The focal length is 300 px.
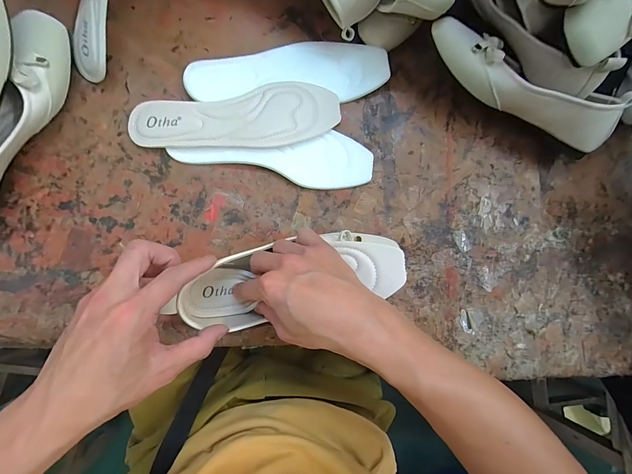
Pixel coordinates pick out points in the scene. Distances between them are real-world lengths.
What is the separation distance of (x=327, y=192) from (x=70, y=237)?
0.298 metres

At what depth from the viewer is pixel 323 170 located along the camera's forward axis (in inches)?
14.86

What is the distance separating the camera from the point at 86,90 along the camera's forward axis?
14.16 inches

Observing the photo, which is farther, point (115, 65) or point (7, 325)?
point (115, 65)

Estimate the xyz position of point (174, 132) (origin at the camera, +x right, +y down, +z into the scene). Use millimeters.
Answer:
(-162, -120, 354)

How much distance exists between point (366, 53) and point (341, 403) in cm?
47.2

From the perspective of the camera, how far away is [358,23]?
1.238 feet

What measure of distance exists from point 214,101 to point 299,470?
1.385 ft

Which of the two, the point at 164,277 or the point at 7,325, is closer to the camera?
the point at 164,277

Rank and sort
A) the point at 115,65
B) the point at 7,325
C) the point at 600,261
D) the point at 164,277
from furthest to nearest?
the point at 600,261
the point at 115,65
the point at 7,325
the point at 164,277

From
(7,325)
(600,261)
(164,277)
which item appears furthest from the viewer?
(600,261)

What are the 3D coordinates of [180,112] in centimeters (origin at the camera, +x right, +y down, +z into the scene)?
(-15.4, -14.2, 35.4)

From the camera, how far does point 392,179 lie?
389 millimetres

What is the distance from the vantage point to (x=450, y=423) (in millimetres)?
241

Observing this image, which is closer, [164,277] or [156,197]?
[164,277]

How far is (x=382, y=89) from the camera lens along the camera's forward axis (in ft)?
1.303

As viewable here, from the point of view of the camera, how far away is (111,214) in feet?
1.158

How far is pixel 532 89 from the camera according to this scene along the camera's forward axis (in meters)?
0.335

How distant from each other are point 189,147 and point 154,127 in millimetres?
42

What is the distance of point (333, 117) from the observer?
0.381 metres

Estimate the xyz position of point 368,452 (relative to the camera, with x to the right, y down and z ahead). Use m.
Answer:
(0.069, 0.284, 0.393)

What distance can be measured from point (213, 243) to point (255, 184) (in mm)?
87

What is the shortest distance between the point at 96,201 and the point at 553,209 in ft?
1.885
